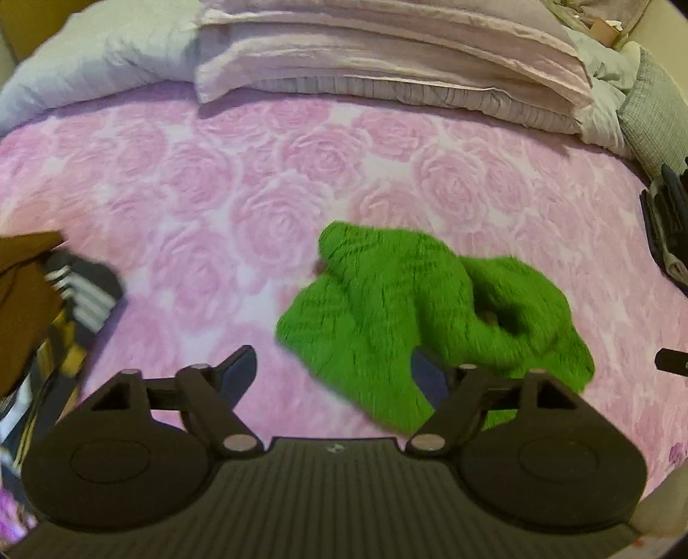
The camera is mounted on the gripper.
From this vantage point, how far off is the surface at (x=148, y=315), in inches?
12.9 inches
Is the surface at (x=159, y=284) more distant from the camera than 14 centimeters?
yep
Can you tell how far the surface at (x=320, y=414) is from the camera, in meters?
0.308 meters
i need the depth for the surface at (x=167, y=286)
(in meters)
0.347 meters
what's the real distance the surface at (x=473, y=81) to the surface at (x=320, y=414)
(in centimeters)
56.6 centimeters
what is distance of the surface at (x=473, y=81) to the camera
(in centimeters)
45.1 centimeters
